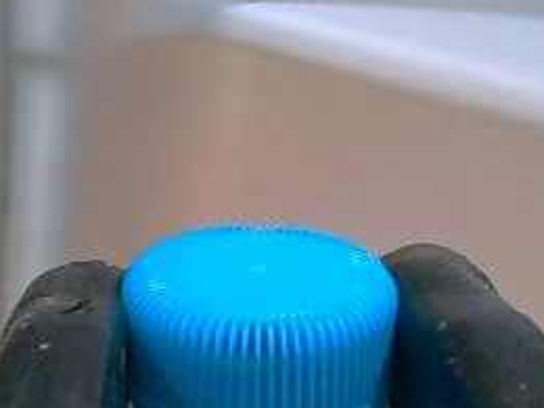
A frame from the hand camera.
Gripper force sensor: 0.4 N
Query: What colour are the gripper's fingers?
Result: Black
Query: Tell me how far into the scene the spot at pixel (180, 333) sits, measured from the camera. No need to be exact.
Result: 80 mm.
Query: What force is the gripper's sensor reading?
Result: The gripper force sensor reads 0.4 N.
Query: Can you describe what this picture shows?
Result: Two dark gripper fingers hold a bright blue ridged cap in front of a blurry beige and white background.
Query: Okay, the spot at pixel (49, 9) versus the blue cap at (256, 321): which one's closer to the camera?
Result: The blue cap at (256, 321).
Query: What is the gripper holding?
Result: A ridged plastic cap
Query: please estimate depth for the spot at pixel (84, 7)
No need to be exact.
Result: 245 mm.
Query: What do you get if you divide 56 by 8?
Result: Dividing 56 by 8 gives 7.
